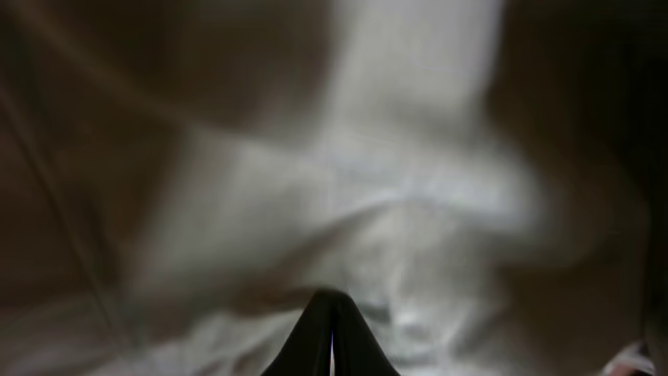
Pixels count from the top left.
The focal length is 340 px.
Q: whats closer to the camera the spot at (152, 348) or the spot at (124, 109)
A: spot at (124, 109)
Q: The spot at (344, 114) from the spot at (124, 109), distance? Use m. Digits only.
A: 0.05
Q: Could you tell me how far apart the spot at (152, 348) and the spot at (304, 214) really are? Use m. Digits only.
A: 0.06
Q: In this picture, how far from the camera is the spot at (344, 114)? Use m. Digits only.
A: 0.09
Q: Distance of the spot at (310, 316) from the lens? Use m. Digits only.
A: 0.08
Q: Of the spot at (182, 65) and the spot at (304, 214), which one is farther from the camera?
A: spot at (304, 214)
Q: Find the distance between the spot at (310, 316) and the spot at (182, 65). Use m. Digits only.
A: 0.06
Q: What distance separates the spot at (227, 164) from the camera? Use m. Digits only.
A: 0.08
